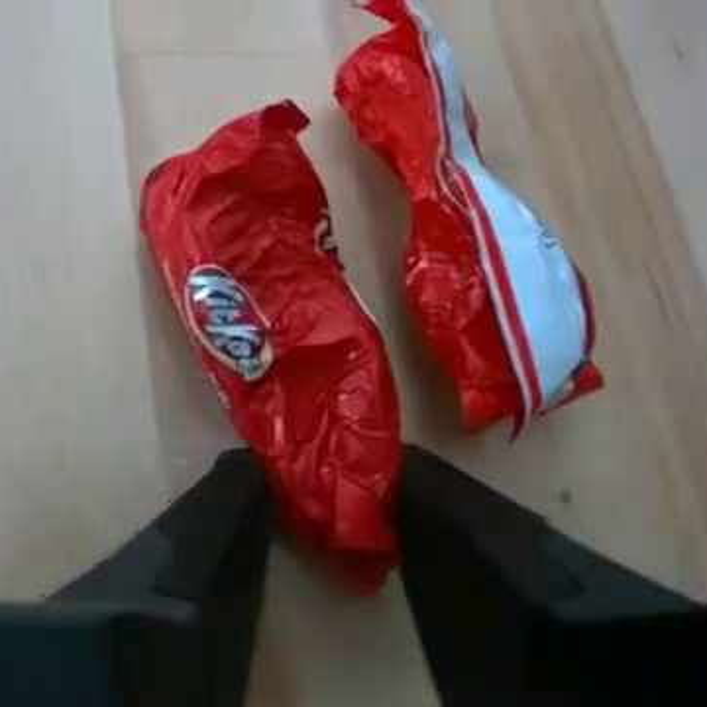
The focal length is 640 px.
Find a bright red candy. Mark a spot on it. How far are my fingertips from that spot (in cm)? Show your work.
Where the fingertips would meet: pixel (329, 470), depth: about 11.0 cm
Bright red candy: pixel (279, 325), depth: about 9.5 cm
Forward = object depth - fingertip depth = 9.5 - 11.0 = -1.5 cm
Right of the fingertips: about -0.9 cm
Down from the fingertips: about -2.4 cm
Distance = sqrt(forward^2 + right^2 + down^2) = sqrt((-1.5)^2 + (-0.9)^2 + (-2.4)^2) = 3.0 cm
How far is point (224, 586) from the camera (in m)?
0.065
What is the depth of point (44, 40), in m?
0.123
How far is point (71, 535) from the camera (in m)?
0.100
